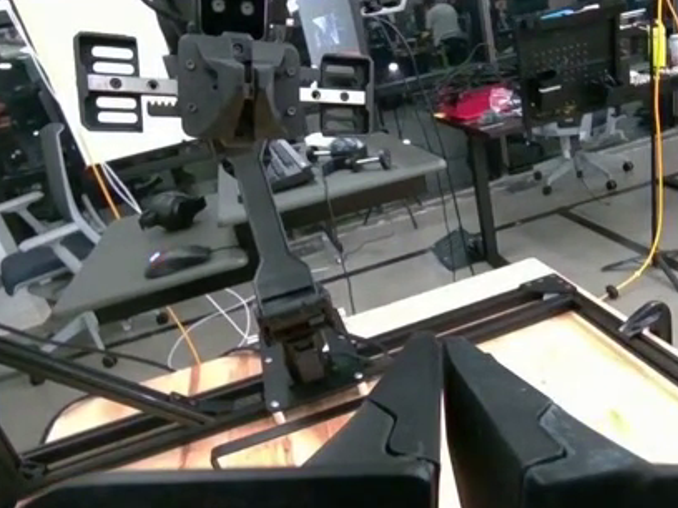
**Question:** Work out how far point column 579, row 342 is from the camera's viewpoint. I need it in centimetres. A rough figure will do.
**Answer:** About 65 centimetres from the camera.

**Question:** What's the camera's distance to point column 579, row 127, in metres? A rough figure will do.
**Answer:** Roughly 3.42 metres.

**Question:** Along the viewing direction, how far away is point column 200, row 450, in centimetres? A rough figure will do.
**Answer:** The depth is 65 centimetres.

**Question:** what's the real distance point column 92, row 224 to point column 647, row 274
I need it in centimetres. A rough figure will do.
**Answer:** About 271 centimetres, straight-line.

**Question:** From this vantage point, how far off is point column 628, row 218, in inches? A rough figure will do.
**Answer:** Around 115 inches.

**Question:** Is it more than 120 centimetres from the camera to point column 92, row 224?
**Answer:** Yes

